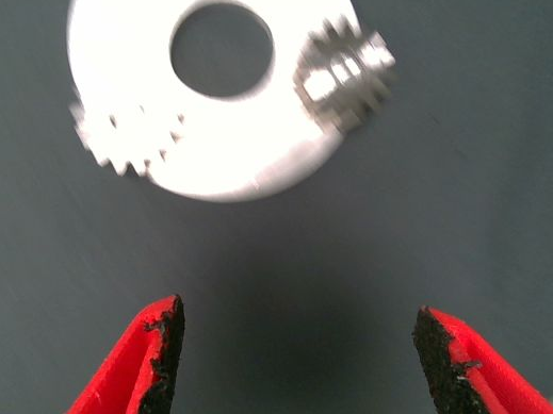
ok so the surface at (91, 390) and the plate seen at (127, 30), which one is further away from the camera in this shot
plate seen at (127, 30)

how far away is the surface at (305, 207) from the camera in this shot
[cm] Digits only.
20.4

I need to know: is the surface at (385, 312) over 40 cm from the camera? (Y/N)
N.

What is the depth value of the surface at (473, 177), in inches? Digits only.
8.6

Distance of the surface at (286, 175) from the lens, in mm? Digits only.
196

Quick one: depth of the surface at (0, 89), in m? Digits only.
0.179

